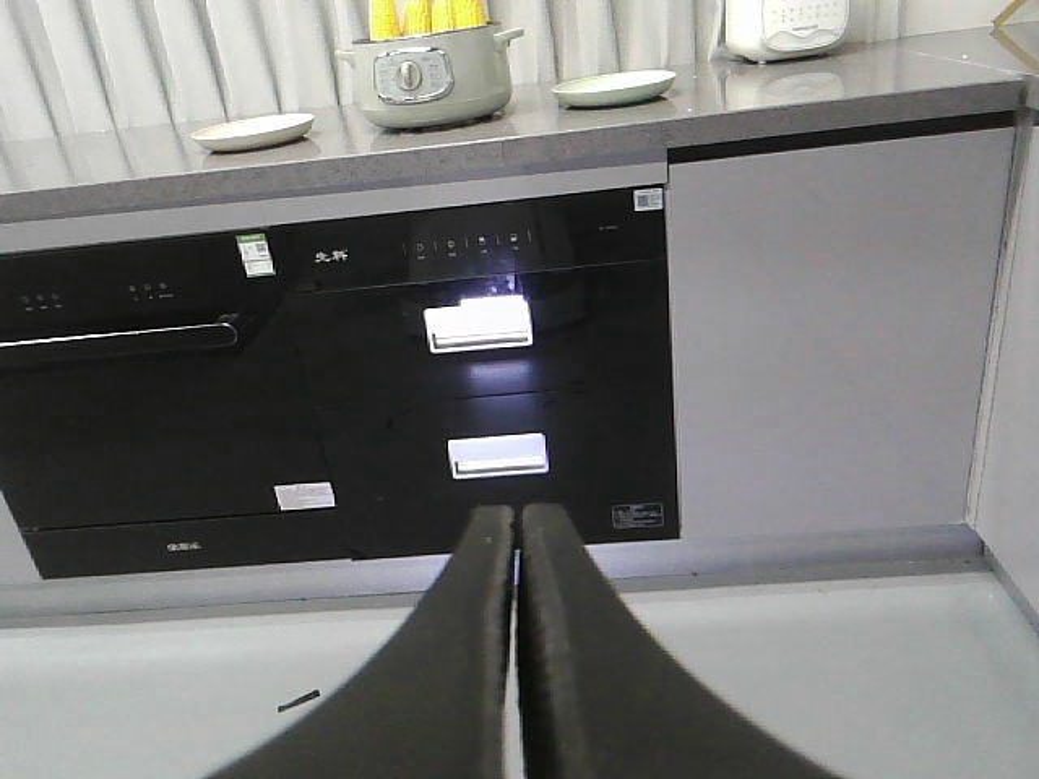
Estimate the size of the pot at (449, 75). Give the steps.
Actual size ≈ 24.1 cm
Edge pixels: (354, 88), (508, 68)
Size in the image = √((508 − 354)² + (88 − 68)²) = 155 px
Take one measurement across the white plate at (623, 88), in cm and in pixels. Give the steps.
Actual size ≈ 17.4 cm
Edge pixels: (556, 94), (671, 84)
Size in the image = √((671 − 556)² + (94 − 84)²) = 115 px
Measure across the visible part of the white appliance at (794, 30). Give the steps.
Actual size ≈ 21.2 cm
Edge pixels: (726, 30), (846, 30)
Size in the image = 846 − 726 = 120 px
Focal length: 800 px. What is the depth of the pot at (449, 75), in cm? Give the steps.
Depth = focal length × actual size ÷ size in the image = 800 × 24.1 ÷ 155 = 124.4 cm
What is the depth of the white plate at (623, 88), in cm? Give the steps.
Depth = focal length × actual size ÷ size in the image = 800 × 17.4 ÷ 115 = 121.0 cm
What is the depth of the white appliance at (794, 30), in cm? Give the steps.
Depth = focal length × actual size ÷ size in the image = 800 × 21.2 ÷ 120 = 141.3 cm
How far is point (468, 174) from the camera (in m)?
1.128
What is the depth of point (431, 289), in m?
1.218
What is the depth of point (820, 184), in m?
1.109
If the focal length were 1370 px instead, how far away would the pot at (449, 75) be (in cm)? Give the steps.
Depth = focal length × actual size ÷ size in the image = 1370 × 24.1 ÷ 155 = 213.0 cm
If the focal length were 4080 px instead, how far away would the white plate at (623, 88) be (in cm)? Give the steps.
Depth = focal length × actual size ÷ size in the image = 4080 × 17.4 ÷ 115 = 617.3 cm
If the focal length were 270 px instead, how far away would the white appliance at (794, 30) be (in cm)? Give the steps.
Depth = focal length × actual size ÷ size in the image = 270 × 21.2 ÷ 120 = 47.7 cm
